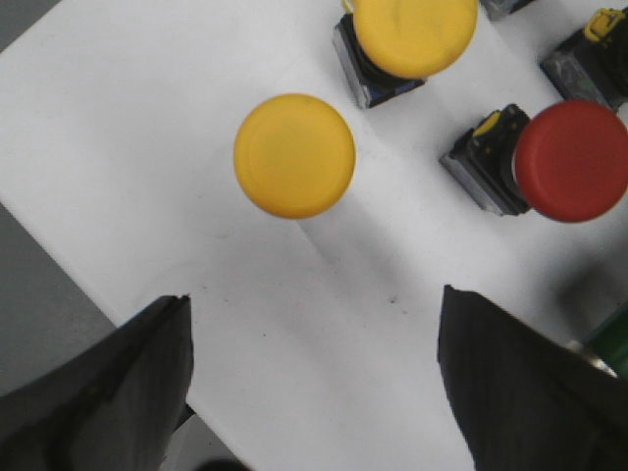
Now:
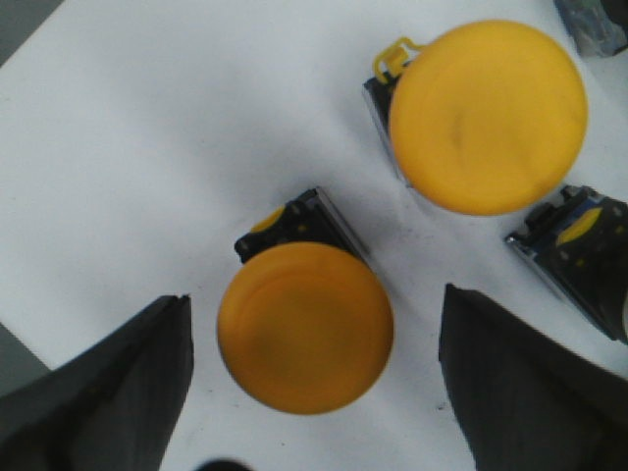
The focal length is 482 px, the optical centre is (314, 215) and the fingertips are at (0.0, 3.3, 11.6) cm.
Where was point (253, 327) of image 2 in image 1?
[260, 150]
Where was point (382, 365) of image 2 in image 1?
[347, 181]
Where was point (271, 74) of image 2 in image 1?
[263, 25]
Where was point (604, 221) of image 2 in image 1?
[504, 118]
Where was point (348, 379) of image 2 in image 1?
[325, 186]
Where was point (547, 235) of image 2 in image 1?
[466, 140]
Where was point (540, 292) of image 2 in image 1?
[466, 203]
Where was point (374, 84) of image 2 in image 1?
[343, 19]
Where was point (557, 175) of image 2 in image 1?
[459, 46]
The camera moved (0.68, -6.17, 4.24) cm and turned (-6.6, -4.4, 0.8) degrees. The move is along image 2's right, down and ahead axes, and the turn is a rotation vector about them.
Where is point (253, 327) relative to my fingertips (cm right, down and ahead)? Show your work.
In image 1: (260, 150)
Lens distortion: small
With the camera's turn undone = (260, 150) rotated by (6.6, 4.4, -0.8) degrees = (295, 93)
Shift in y = 93 - 327 = -234 px
Pixels from centre = 93 - 215 = -122 px
Depth = (focal length * move down - pixels from centre * move ahead) / shift = (482 * (-6.17) - (-122) * 4.24) / (-234) = (-2973.94 - (-517.28)) / (-234) = -2456.66 / (-234) = 10.5 cm
Right of the camera = (x - centre x) * depth / focal length = (253 - 314) * 10.5 / 482 = -1.3 cm
Down from the camera = (y - centre y) * depth / focal length = (327 - 215) * 10.5 / 482 = 2.4 cm
From the fingertips = (right, down, depth) - fingertips = (-1.3, 2.4, 10.5) - (0.0, 3.3, 11.6) = (-1.3, -0.9, -1.1) cm
Between the fingers? maybe
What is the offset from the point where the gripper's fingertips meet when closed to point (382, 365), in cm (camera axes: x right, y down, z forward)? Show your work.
In image 1: (347, 181)
Lens distortion: small
With the camera's turn undone = (347, 181) rotated by (6.6, 4.4, -0.8) degrees = (384, 123)
Shift in y = 123 - 365 = -242 px
Pixels from centre = 123 - 215 = -92 px
Depth = (focal length * move down - pixels from centre * move ahead) / shift = (482 * (-6.17) - (-92) * 4.24) / (-242) = (-2973.94 - (-390.08)) / (-242) = -2583.86 / (-242) = 10.7 cm
Right of the camera = (x - centre x) * depth / focal length = (382 - 314) * 10.7 / 482 = 1.5 cm
Down from the camera = (y - centre y) * depth / focal length = (365 - 215) * 10.7 / 482 = 3.3 cm
From the fingertips = (right, down, depth) - fingertips = (1.5, 3.3, 10.7) - (0.0, 3.3, 11.6) = (1.5, 0.0, -0.9) cm
Between the fingers? yes
